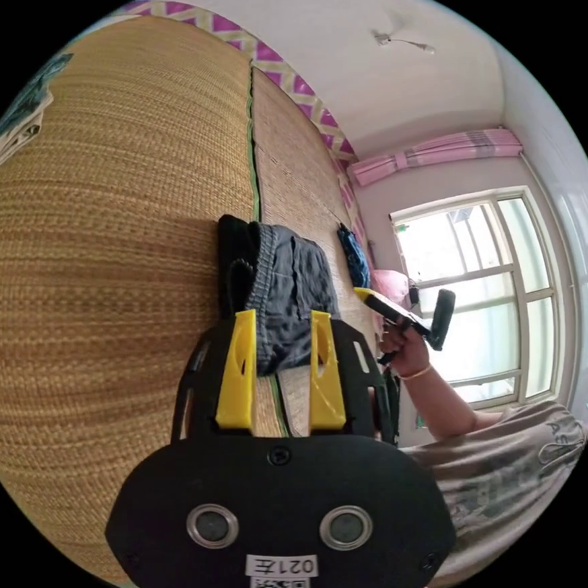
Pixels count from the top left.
Quick check: how far is the surface at column 146, row 379 from the surface at column 426, row 209?
A. 1503 millimeters
B. 2239 millimeters
C. 3334 millimeters
B.
From this vantage point, how far off is the surface at column 224, row 147?
A. 327 millimeters
B. 1560 millimeters
C. 150 millimeters
D. 714 millimeters
A.
How far does the camera sit from the surface at column 146, row 379?
A. 150 millimeters
B. 235 millimeters
A.
Where along the depth axis is the surface at column 426, row 209, counting from the camera?
A. 1537 millimeters
B. 508 millimeters
C. 884 millimeters
A.
What is the true 3D distance from the surface at column 313, row 205 to the surface at column 155, row 248?
A. 631 millimeters
B. 1358 millimeters
C. 293 millimeters
D. 2924 millimeters
A.
Not the pixel distance, the real one: how far is the surface at column 224, row 147 from the surface at column 373, row 194?
A. 981 millimeters
B. 274 millimeters
C. 1855 millimeters
D. 519 millimeters
C.
